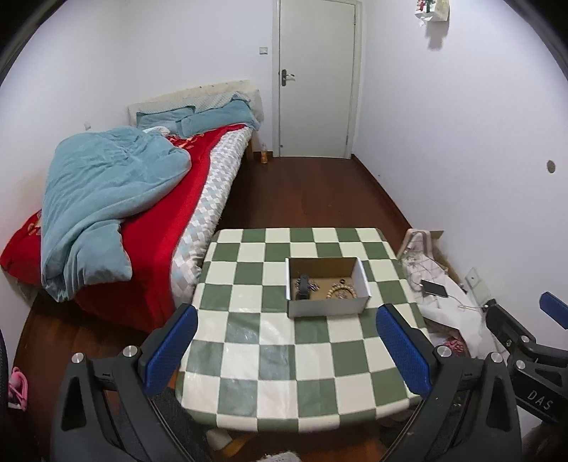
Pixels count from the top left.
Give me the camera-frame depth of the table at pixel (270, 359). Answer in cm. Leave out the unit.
39.7

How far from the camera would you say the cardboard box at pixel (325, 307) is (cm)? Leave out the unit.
45.3

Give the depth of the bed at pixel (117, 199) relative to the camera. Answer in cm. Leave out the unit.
58.3

